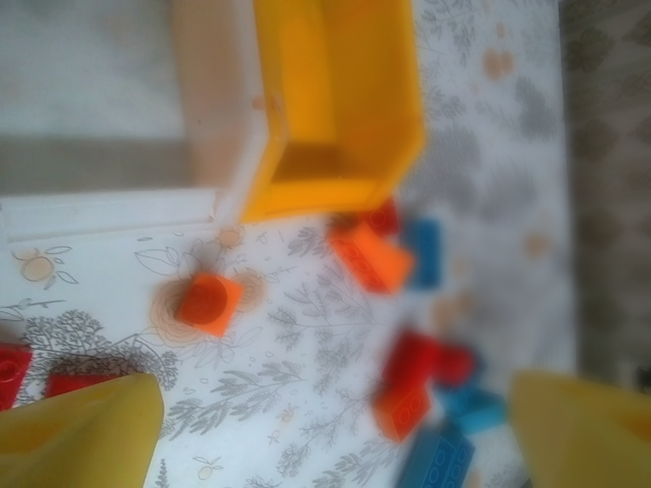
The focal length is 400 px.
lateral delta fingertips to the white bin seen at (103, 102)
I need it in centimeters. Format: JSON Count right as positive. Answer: {"right_cm": -12.4}
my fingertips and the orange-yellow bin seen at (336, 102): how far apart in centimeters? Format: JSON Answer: {"value_cm": 26.1}
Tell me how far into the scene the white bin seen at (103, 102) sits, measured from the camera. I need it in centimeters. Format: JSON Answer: {"value_cm": 21.2}
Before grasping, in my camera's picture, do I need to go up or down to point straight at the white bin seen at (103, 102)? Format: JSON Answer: {"value": "up"}
